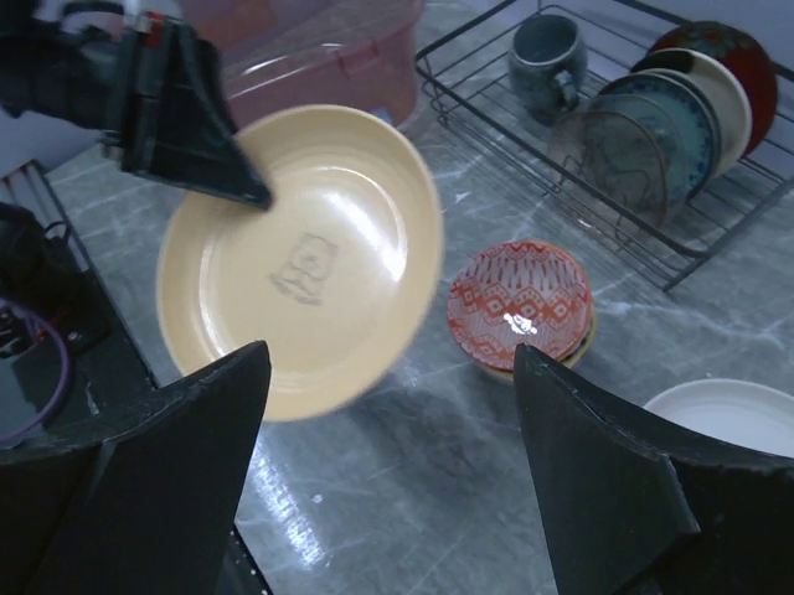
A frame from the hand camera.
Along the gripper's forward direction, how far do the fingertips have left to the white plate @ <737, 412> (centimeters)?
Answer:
Around 11.1 cm.
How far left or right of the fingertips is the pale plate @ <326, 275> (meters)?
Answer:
Left 0.046 m.
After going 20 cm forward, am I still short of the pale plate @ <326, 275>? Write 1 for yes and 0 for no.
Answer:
0
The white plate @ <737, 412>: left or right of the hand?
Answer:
Right.
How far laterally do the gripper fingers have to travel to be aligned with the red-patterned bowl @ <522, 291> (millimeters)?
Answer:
Right 112 mm.
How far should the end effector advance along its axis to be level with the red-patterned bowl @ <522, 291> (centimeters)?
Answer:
Around 21.2 cm.
